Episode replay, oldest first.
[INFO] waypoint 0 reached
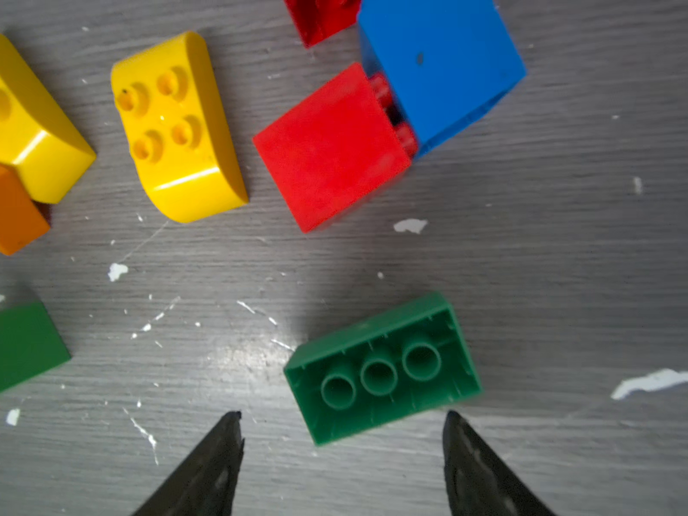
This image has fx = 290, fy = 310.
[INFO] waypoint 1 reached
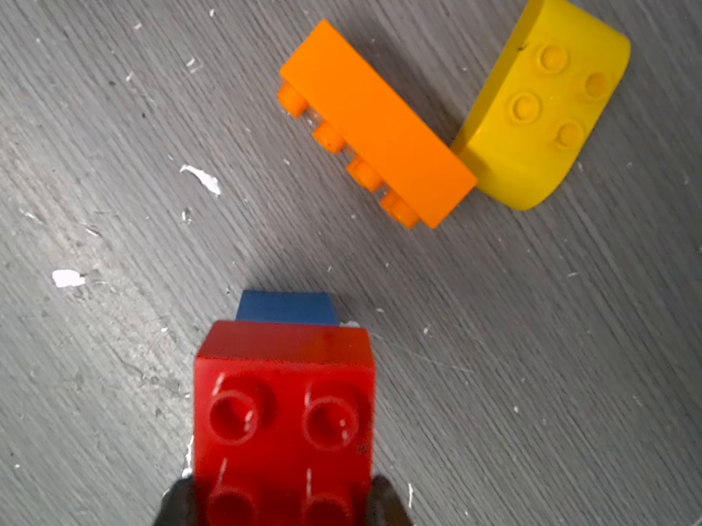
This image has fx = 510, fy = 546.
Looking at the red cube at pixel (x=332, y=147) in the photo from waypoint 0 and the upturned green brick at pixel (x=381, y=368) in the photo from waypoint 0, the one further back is the upturned green brick.
